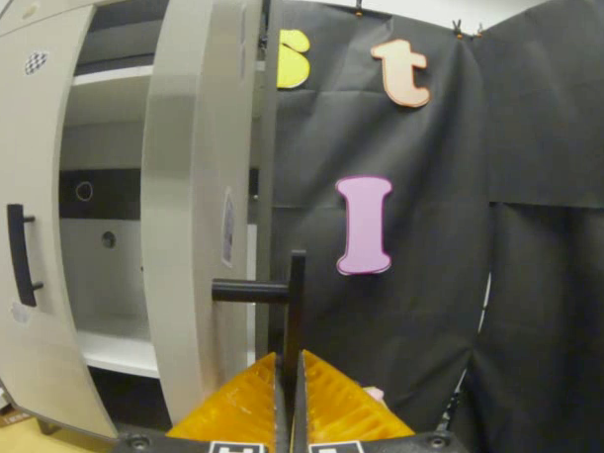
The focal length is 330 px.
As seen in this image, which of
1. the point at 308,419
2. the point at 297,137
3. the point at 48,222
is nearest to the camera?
the point at 308,419

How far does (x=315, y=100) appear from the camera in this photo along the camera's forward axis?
629 mm

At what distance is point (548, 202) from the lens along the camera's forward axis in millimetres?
591

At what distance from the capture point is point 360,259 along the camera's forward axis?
27.32 inches

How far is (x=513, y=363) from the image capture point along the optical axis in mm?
653

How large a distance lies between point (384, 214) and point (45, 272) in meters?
0.646

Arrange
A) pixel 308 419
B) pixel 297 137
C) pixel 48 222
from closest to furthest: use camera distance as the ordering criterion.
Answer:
pixel 308 419, pixel 48 222, pixel 297 137

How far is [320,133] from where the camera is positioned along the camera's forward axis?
63.7 cm

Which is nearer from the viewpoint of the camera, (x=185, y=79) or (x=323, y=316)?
(x=185, y=79)

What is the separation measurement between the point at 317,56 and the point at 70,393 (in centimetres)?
76.1

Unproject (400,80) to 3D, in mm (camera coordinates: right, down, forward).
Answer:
(241, -396, 664)

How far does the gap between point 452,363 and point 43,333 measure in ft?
3.152

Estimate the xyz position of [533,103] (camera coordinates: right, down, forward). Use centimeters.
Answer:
(58.5, -35.1, 58.3)

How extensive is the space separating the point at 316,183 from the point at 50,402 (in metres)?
0.607

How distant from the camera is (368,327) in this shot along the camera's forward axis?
71.6cm

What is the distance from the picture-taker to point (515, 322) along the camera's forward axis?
2.214ft

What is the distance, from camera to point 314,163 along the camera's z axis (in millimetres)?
643

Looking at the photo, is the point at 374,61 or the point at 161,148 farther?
the point at 374,61

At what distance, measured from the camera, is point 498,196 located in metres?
0.723

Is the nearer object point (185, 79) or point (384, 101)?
point (185, 79)

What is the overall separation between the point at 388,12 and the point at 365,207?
2.001 ft

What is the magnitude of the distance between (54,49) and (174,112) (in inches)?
6.27

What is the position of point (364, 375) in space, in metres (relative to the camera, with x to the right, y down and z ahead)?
(0.167, 0.436, 0.731)
